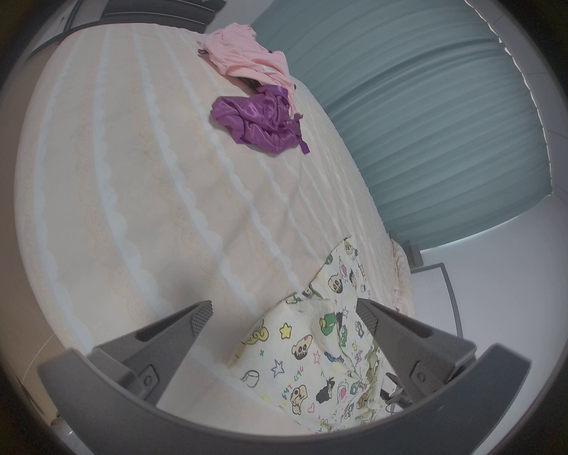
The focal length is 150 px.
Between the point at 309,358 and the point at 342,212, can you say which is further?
the point at 342,212

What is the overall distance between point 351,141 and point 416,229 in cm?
116.1

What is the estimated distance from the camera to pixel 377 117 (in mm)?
1036

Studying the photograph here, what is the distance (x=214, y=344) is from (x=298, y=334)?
0.123 metres

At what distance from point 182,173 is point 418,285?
68.00 inches

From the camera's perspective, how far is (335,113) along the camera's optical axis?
1.183 metres

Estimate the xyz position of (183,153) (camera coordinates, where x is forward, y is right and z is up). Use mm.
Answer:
(160, -124, 92)

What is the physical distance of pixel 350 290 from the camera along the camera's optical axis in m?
0.339

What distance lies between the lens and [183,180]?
0.153 meters

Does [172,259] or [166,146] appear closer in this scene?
[172,259]

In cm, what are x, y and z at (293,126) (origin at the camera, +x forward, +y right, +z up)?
(34.5, 2.5, 25.3)

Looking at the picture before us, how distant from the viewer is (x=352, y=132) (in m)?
1.208

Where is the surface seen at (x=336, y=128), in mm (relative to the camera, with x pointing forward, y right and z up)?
(1252, 505, 933)

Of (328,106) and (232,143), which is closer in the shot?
(232,143)

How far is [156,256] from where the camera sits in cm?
11.2

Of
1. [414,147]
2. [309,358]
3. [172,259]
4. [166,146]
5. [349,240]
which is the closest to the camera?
[172,259]

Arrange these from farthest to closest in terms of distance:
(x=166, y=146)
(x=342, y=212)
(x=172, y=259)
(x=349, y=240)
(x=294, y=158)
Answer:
1. (x=342, y=212)
2. (x=349, y=240)
3. (x=294, y=158)
4. (x=166, y=146)
5. (x=172, y=259)

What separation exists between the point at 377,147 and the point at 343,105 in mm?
498

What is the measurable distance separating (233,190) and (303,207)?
15.7 cm

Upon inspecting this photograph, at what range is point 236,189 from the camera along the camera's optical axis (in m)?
0.206

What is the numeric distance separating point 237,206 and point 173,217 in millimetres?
82

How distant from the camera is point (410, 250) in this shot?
1403 millimetres

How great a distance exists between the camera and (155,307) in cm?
9.8
